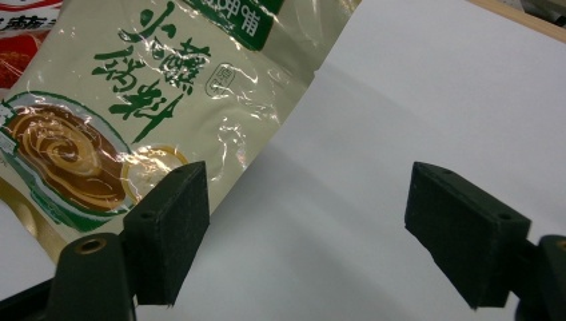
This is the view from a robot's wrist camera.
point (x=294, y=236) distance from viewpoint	14.9 cm.
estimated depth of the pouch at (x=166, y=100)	13.1 cm.
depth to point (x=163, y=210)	6.5 cm.
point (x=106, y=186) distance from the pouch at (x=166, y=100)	4.6 cm.
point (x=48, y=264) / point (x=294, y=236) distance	11.4 cm.
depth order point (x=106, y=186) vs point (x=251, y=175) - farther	Point (x=251, y=175).
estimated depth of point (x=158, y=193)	7.3 cm.
